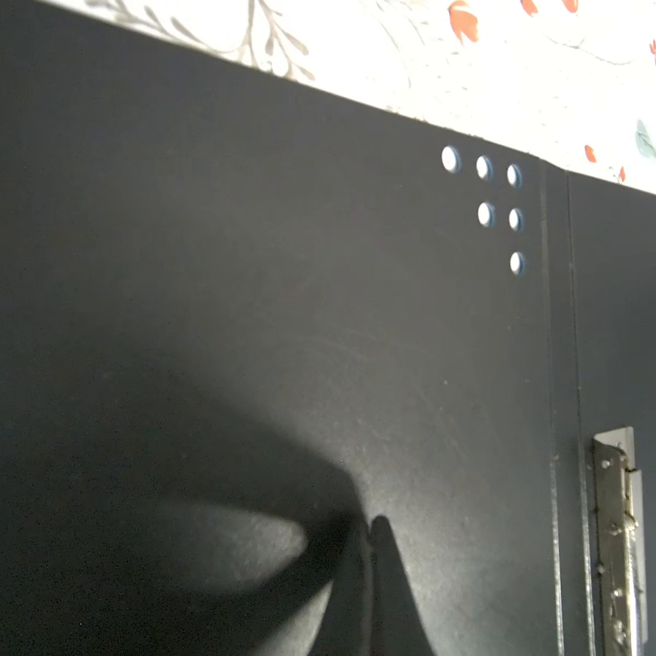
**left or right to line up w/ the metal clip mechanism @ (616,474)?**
right

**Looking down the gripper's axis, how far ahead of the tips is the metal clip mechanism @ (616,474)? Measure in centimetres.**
4 centimetres

